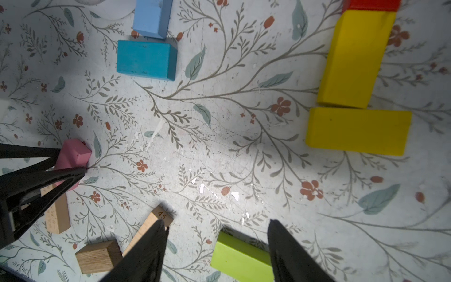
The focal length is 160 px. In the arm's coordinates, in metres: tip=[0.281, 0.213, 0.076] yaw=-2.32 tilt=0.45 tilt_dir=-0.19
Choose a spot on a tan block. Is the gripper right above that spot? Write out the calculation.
Tan block: at (97, 256)
Spot straight below the gripper: (236, 185)
Gap right in the picture ≈ -0.175 m
Gap up in the picture ≈ -0.103 m
Picture right, in the arm's axes = (cos(yaw), sin(yaw)) = (cos(-2.32), sin(-2.32)) = (-0.681, -0.732)
Picture up, in the arm's axes = (-sin(yaw), cos(yaw)) = (0.732, -0.681)
Move = gap right × picture right + gap up × picture up = -0.175 × (-0.681, -0.732) + (-0.103) × (0.732, -0.681) = (0.044, 0.198) m
New position = tip + move = (0.281, 0.213) + (0.044, 0.198) = (0.325, 0.411) m
Length of the move = √(0.044² + 0.198²) = 0.203 m
Lined up (within 0.02 m)? 0.203 ≥ 0.02, so no
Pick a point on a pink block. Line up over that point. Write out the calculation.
Pink block: at (74, 156)
Spot straight below the gripper: (236, 185)
Gap right in the picture ≈ -0.190 m
Gap up in the picture ≈ 0.022 m
Picture right, in the arm's axes = (cos(yaw), sin(yaw)) = (cos(-2.32), sin(-2.32)) = (-0.681, -0.732)
Picture up, in the arm's axes = (-sin(yaw), cos(yaw)) = (0.732, -0.681)
Move = gap right × picture right + gap up × picture up = -0.190 × (-0.681, -0.732) + 0.022 × (0.732, -0.681) = (0.145, 0.124) m
New position = tip + move = (0.281, 0.213) + (0.145, 0.124) = (0.426, 0.337) m
Length of the move = √(0.145² + 0.124²) = 0.191 m
Lined up to begin with (within 0.02 m)? 0.191 ≥ 0.02, so no
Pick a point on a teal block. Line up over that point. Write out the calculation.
Teal block: at (144, 59)
Spot straight below the gripper: (236, 185)
Gap right in the picture ≈ -0.089 m
Gap up in the picture ≈ 0.116 m
Picture right, in the arm's axes = (cos(yaw), sin(yaw)) = (cos(-2.32), sin(-2.32)) = (-0.681, -0.732)
Picture up, in the arm's axes = (-sin(yaw), cos(yaw)) = (0.732, -0.681)
Move = gap right × picture right + gap up × picture up = -0.089 × (-0.681, -0.732) + 0.116 × (0.732, -0.681) = (0.146, -0.014) m
New position = tip + move = (0.281, 0.213) + (0.146, -0.014) = (0.427, 0.199) m
Length of the move = √(0.146² + (-0.014)²) = 0.147 m
Lined up to begin with (within 0.02 m)? 0.147 ≥ 0.02, so no
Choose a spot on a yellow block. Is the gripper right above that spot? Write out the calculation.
Yellow block: at (364, 27)
Spot straight below the gripper: (236, 185)
Gap right in the picture ≈ 0.091 m
Gap up in the picture ≈ 0.121 m
Picture right, in the arm's axes = (cos(yaw), sin(yaw)) = (cos(-2.32), sin(-2.32)) = (-0.681, -0.732)
Picture up, in the arm's axes = (-sin(yaw), cos(yaw)) = (0.732, -0.681)
Move = gap right × picture right + gap up × picture up = 0.091 × (-0.681, -0.732) + 0.121 × (0.732, -0.681) = (0.027, -0.149) m
New position = tip + move = (0.281, 0.213) + (0.027, -0.149) = (0.308, 0.064) m
Length of the move = √(0.027² + (-0.149)²) = 0.151 m
Lined up (within 0.02 m)? 0.151 ≥ 0.02, so no
